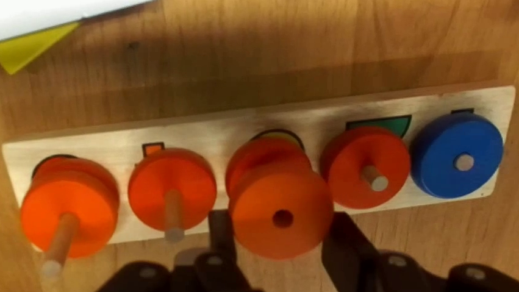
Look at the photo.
Looking through the camera, the wooden peg holder at (206,133) is about 18.1 cm away.
Width-wise, the blue disc at (440,148) comes in at 3.7 cm.
